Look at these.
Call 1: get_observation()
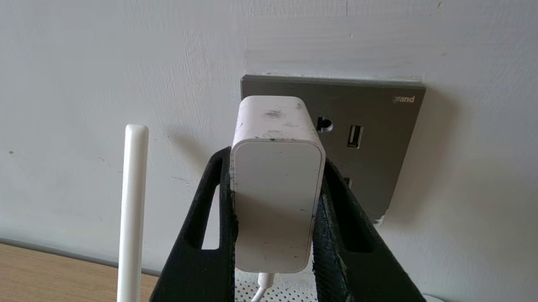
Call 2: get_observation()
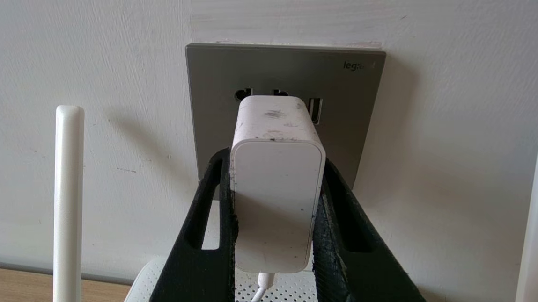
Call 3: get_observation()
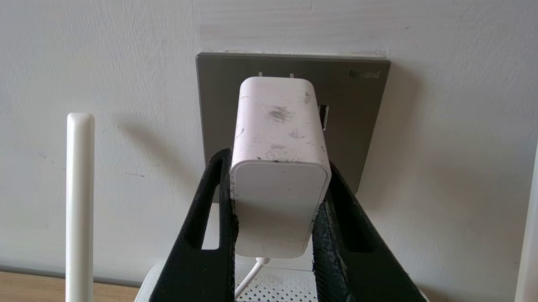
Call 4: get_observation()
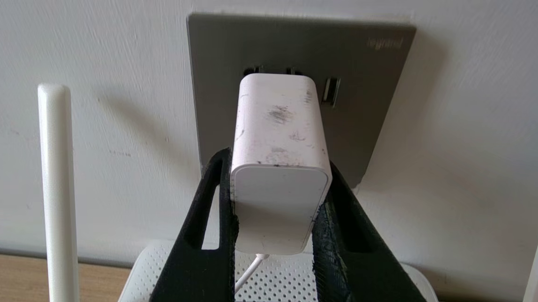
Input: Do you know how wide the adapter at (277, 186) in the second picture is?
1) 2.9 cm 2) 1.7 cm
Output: 1
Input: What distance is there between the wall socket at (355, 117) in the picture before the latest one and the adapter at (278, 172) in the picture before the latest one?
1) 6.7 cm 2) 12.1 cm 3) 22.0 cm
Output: 1
